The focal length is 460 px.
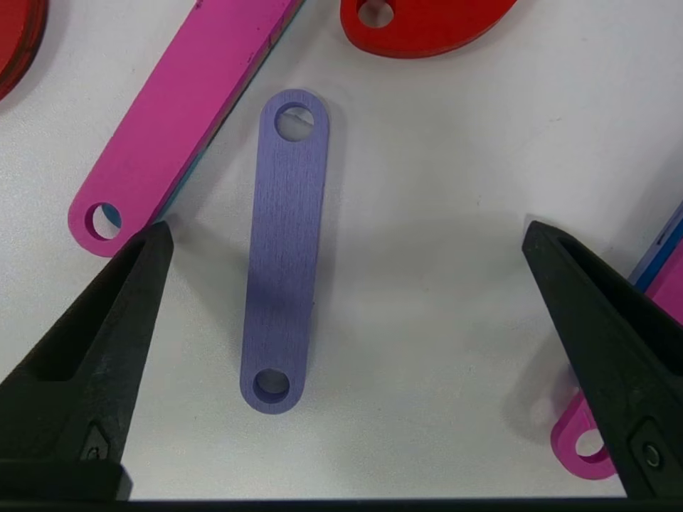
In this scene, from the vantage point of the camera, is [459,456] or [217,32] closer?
[217,32]

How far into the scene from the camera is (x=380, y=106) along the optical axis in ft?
0.41

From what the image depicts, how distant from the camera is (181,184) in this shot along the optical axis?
0.412ft

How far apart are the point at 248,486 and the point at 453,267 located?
8.8cm

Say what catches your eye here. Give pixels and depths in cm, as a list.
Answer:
- pink strip (175, 121): 11.6 cm
- purple strip (284, 249): 12.2 cm

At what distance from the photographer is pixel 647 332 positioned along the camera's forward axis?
88mm

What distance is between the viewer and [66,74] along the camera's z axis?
0.396 ft

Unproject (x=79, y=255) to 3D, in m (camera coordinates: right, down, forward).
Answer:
(-0.075, 0.000, 0.126)

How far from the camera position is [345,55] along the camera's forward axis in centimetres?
12.4

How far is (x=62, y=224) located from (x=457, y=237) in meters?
0.11

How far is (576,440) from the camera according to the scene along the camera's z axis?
5.04 inches

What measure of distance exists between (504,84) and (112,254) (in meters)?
0.12

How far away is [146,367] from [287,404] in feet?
0.14

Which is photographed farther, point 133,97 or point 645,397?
point 133,97

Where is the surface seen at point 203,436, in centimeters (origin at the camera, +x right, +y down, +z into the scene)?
(-4.1, 5.3, 13.3)

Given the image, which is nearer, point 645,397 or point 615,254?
point 645,397

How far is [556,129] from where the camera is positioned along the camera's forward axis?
0.421 ft

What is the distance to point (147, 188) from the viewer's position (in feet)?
0.38
